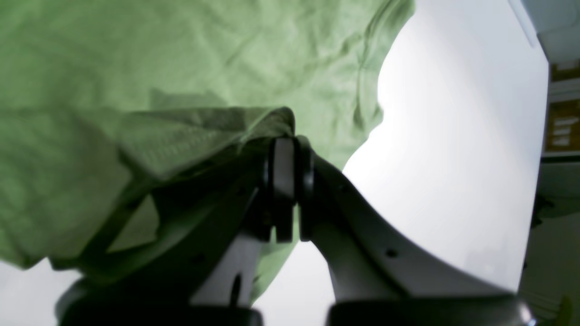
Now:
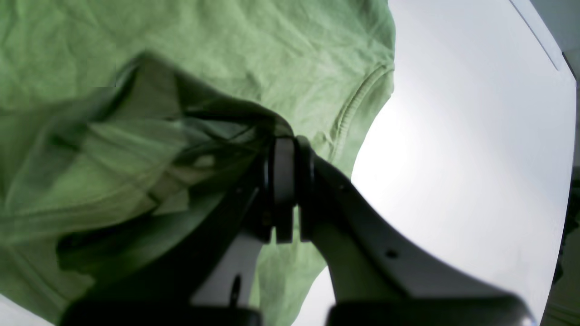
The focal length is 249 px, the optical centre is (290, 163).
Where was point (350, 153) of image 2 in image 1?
[380, 66]
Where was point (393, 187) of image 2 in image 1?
[409, 109]
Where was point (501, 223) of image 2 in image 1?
[486, 172]
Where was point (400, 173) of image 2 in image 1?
[415, 99]
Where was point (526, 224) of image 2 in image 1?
[504, 179]
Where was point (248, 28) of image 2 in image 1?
out of view
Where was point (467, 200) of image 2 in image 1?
[462, 142]
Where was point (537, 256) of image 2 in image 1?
[511, 211]
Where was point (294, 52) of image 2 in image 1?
out of view
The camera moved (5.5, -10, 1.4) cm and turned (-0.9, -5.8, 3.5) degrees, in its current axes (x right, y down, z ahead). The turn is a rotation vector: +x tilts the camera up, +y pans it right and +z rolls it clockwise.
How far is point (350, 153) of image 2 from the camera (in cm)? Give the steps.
In image 1: (380, 66)
Lens distortion: small
Without the rotation = (380, 66) rotated by (0.9, 5.8, -3.5) degrees = (404, 51)
Disparity in y = 51 − 153 = -102 px
Pixels from centre = 51 − 163 = -112 px
Depth = (focal length × move down − pixels from centre × move ahead) ÷ disparity = (249 × (-10) − (-112) × 1.4) ÷ (-102) = (-2490 − (-156.8)) ÷ (-102) = -2333.2 ÷ (-102) = 22.9 cm
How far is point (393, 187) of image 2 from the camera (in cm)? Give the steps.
In image 1: (409, 109)
Lens distortion: small
Without the rotation = (409, 109) rotated by (0.9, 5.8, -3.5) degrees = (438, 93)
Disparity in y = 93 − 187 = -94 px
Pixels from centre = 93 − 163 = -70 px
Depth = (focal length × move down − pixels from centre × move ahead) ÷ disparity = (249 × (-10) − (-70) × 1.4) ÷ (-94) = (-2490 − (-98)) ÷ (-94) = -2392 ÷ (-94) = 25.4 cm
